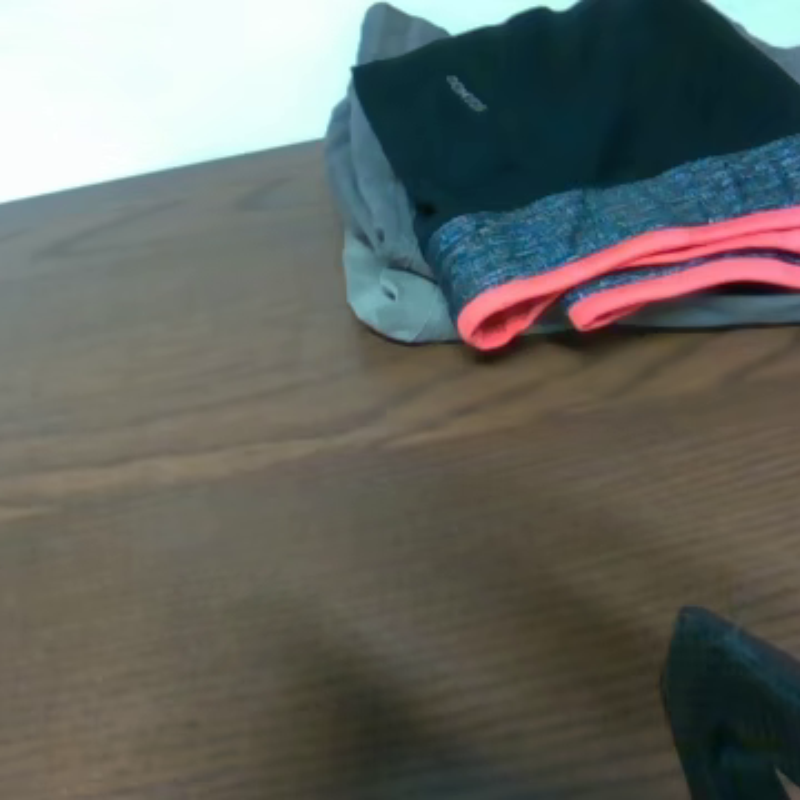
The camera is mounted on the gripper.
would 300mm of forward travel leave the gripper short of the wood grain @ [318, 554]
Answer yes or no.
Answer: no
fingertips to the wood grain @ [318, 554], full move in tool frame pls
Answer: right by 3mm / down by 92mm / forward by 146mm
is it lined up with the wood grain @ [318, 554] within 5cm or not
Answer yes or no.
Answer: no
